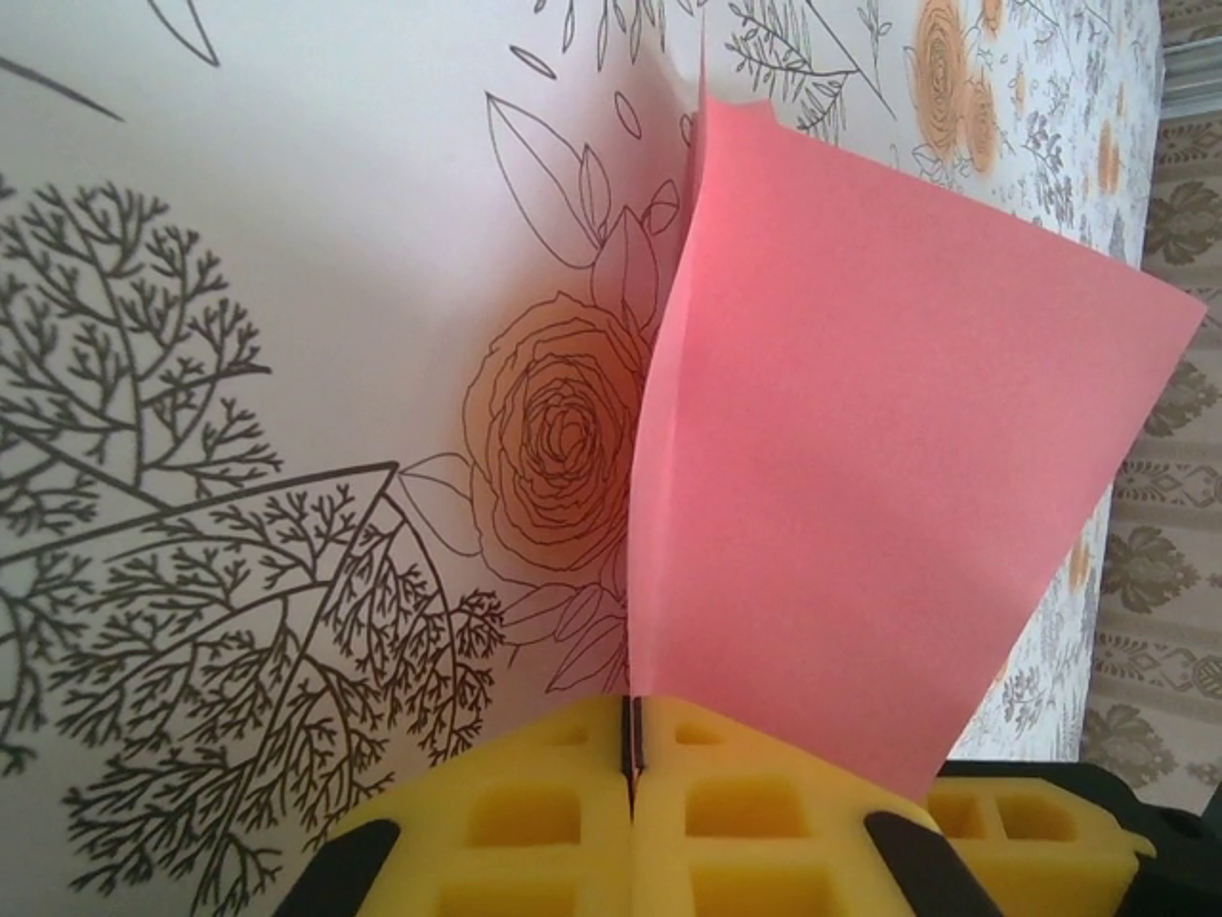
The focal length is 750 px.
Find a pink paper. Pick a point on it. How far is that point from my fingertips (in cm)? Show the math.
Where the fingertips would meet: pixel (631, 732), depth ≈ 9.4 cm
Pink paper: pixel (905, 383), depth ≈ 9.9 cm
Ahead = object depth − fingertip depth = 9.9 − 9.4 = 0.5 cm
Right of the fingertips ≈ 3.7 cm
Down from the fingertips ≈ -4.5 cm
Distance = √(ahead² + right² + down²) = √(0.5² + 3.7² + (-4.5)²) = 5.8 cm
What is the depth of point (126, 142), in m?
0.062
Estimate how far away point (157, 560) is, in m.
0.066
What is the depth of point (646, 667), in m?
0.109
